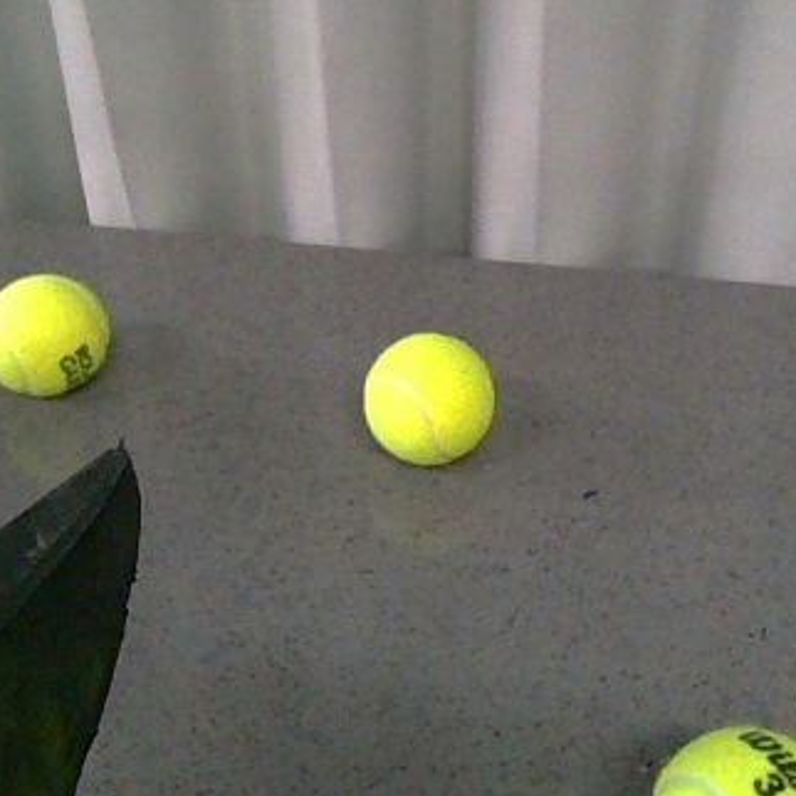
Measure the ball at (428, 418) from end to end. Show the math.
Actual size ≈ 6.8 cm
Edges: (428, 334), (428, 465)
Size in the image = 465 − 334 = 131 px
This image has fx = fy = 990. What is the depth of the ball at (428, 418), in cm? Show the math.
Depth = focal length × actual size ÷ size in the image = 990 × 6.8 ÷ 131 = 51.4 cm
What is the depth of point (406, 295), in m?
0.682
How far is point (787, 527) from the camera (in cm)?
48.7
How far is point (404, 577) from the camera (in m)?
0.459
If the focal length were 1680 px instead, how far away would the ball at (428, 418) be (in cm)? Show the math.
Depth = focal length × actual size ÷ size in the image = 1680 × 6.8 ÷ 131 = 87.2 cm
